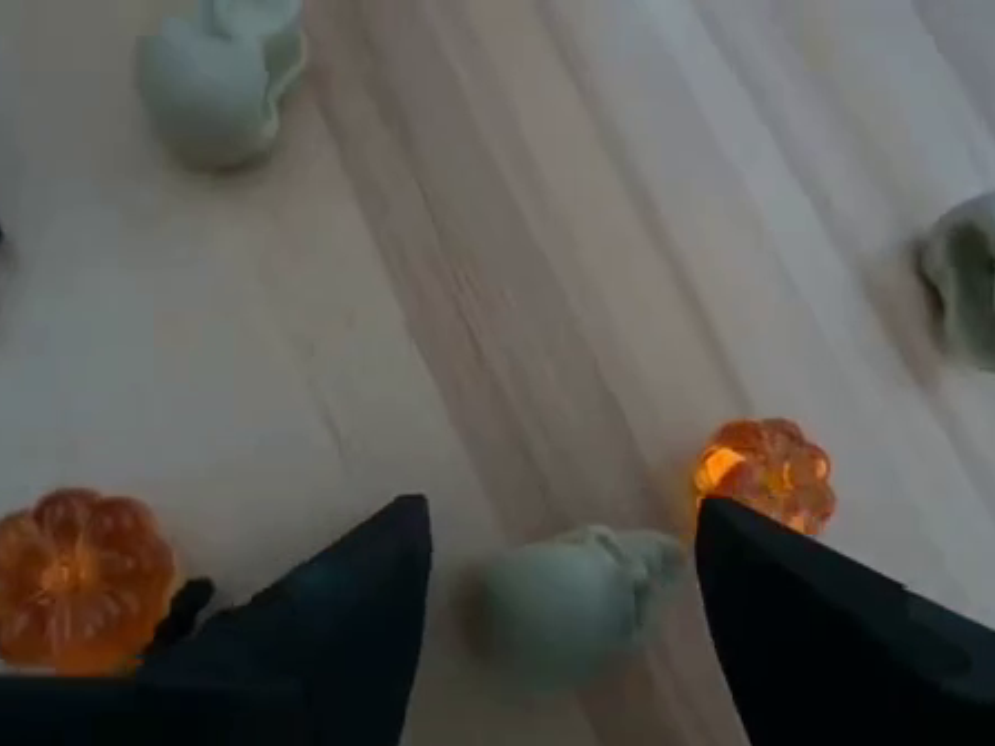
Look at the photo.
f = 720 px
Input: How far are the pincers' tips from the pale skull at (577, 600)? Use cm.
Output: 1.8cm.
